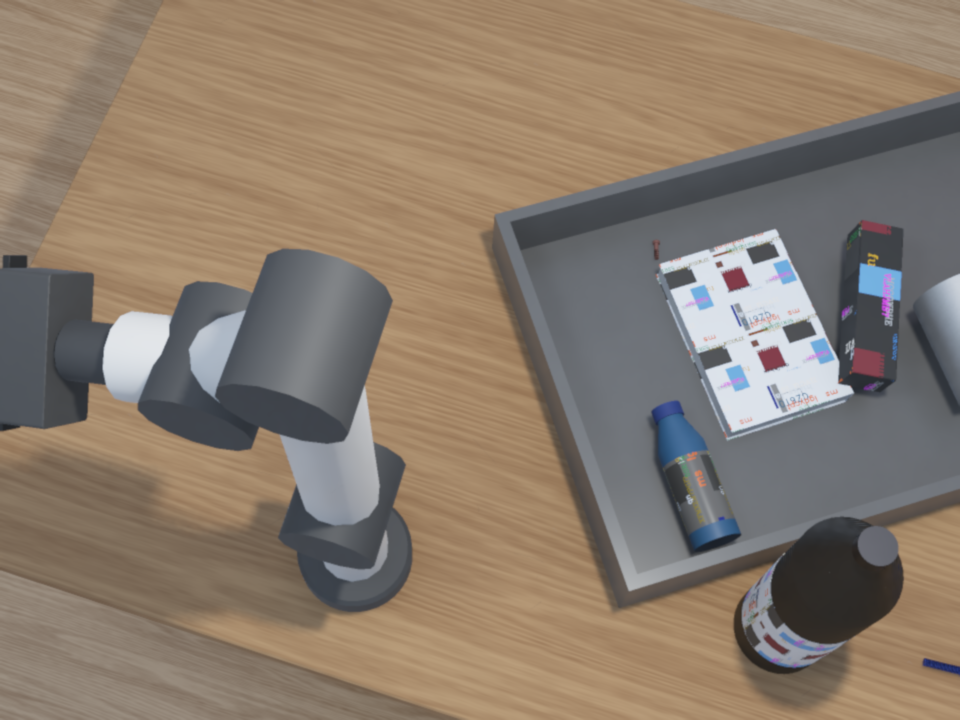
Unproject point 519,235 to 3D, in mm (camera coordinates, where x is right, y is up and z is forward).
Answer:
(41, 128, 1376)

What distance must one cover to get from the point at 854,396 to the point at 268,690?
0.980 metres

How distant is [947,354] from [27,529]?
91.0cm

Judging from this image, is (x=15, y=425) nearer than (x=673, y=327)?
Yes

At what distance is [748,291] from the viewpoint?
1370mm

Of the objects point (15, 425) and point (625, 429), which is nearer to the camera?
point (15, 425)

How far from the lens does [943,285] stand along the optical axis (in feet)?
4.296

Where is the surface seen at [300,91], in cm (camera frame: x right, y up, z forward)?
(-19.9, 29.8, 148.0)

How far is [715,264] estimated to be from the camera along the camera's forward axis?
1.381m

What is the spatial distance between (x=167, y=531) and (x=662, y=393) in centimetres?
50.8

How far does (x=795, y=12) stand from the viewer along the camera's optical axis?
237.8 cm

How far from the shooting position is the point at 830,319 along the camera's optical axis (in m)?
1.388

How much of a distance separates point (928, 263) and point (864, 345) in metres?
0.170

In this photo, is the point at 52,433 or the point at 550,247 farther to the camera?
the point at 550,247

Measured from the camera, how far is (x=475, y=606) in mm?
1268

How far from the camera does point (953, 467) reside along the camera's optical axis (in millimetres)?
1330

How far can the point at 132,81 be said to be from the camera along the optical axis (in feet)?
4.852

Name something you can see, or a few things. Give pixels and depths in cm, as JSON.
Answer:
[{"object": "bolt", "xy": [941, 666], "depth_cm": 124.9}, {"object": "box", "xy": [871, 307], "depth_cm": 132.4}]
